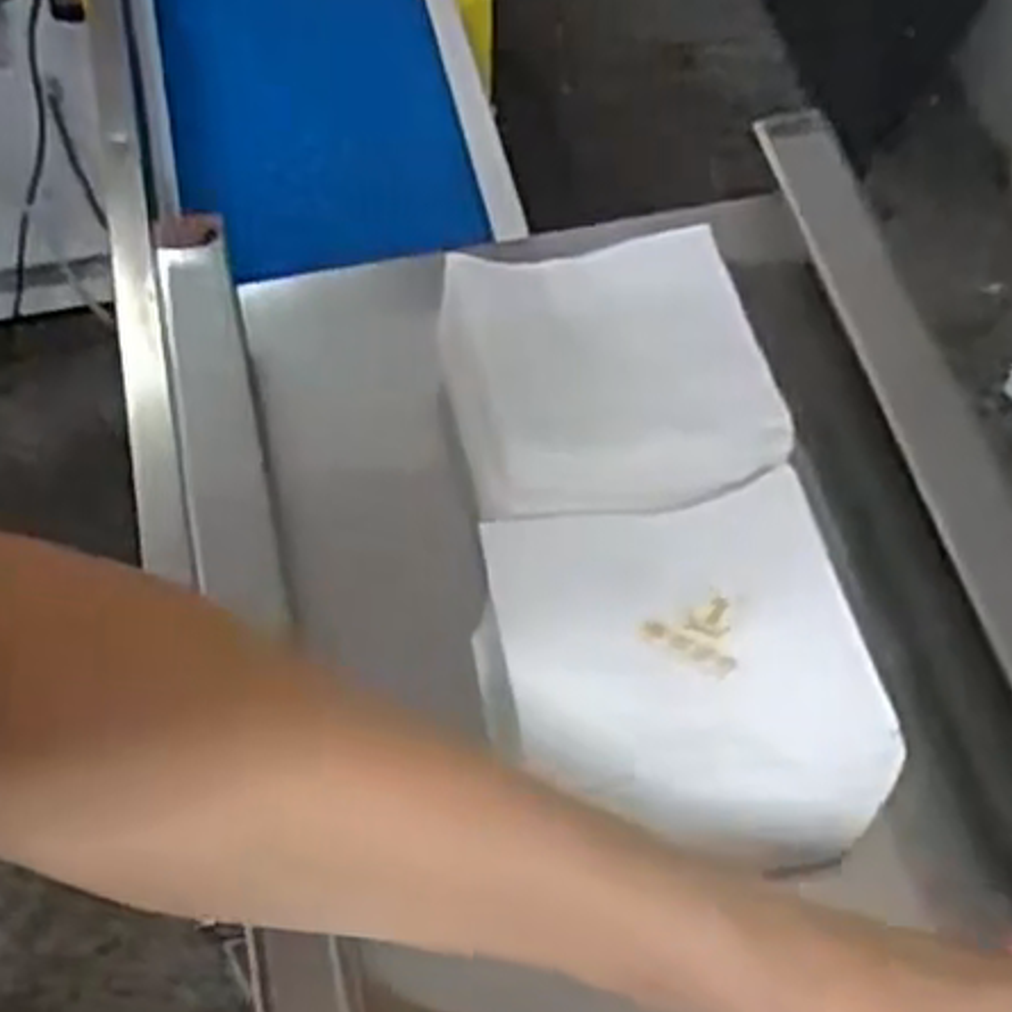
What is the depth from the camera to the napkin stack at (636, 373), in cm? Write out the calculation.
Edge pixels: (442, 373), (772, 373)
Physical size parallel to the image plane ~ 12.7 cm
Apparent size = 772 - 442 = 330 px
Focal length ~ 1500 px
Depth = focal length * physical size / apparent size = 1500 * 12.7 / 330 = 57.7 cm
